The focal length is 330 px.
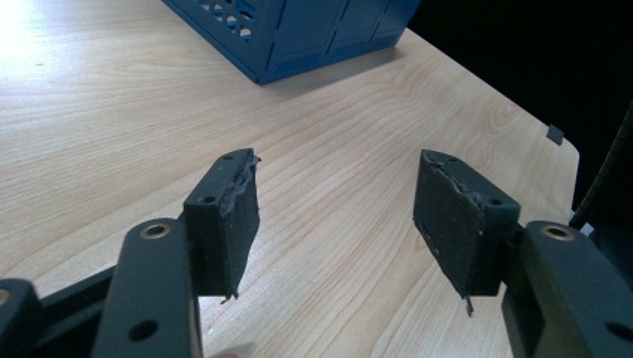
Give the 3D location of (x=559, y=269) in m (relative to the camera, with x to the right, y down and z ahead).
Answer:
(0.046, 0.017, 0.062)

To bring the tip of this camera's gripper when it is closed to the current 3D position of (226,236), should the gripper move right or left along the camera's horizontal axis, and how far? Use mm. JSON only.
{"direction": "left", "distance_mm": 27}

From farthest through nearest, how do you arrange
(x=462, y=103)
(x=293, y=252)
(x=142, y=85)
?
(x=462, y=103), (x=142, y=85), (x=293, y=252)

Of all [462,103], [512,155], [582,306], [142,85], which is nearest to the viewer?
[582,306]

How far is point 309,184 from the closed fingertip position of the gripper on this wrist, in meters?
0.114

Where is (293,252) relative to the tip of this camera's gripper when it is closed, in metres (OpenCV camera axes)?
(-0.018, 0.046, 0.075)

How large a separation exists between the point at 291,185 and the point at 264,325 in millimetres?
90

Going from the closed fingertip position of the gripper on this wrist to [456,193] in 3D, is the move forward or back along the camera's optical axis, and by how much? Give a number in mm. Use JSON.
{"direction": "back", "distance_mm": 21}

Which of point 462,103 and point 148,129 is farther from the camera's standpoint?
point 462,103

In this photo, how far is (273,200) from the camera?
20.2 cm

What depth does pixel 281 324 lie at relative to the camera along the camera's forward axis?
155 mm

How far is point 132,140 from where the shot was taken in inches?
7.60

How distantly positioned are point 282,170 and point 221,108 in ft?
0.227

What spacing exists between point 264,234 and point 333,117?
0.137m

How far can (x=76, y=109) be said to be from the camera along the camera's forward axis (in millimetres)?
194

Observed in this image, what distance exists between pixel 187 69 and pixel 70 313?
0.227 metres

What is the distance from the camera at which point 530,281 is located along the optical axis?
68 mm

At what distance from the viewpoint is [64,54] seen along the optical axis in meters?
0.219

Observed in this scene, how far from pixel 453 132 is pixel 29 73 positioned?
0.349 meters

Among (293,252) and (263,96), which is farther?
(263,96)

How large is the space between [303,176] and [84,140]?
0.131 metres

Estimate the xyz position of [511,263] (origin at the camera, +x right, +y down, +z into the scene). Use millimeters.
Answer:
(47, 20, 77)

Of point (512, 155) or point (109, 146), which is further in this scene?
point (512, 155)

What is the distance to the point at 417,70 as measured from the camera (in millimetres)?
406

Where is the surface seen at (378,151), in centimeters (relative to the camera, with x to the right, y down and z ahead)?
(5.2, -2.3, 27.1)

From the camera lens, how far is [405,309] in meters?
0.184

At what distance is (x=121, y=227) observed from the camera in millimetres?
159
